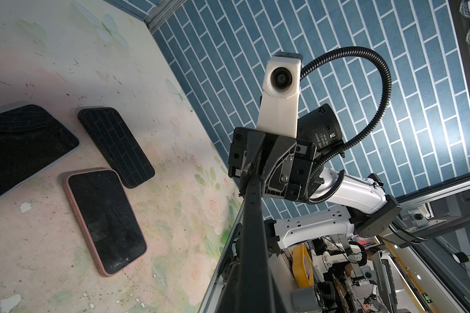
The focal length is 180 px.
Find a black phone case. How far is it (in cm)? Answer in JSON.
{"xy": [102, 121], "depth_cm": 33.5}
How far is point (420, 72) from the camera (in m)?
0.58
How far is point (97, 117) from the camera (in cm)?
33.0
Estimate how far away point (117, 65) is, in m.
0.44
